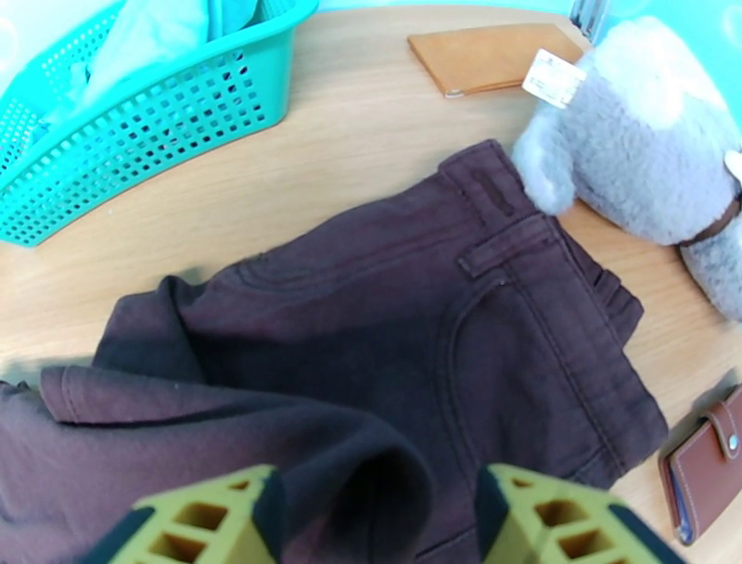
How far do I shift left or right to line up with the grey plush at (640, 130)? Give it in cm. right by 12.8
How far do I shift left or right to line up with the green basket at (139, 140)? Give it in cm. left by 16.3
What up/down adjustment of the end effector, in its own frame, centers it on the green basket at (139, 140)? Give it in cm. up by 8.0
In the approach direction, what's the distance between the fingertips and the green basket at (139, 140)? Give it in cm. 17.2
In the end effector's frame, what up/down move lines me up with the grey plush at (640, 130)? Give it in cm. up by 8.9
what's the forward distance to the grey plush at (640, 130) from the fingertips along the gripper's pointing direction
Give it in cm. 11.0
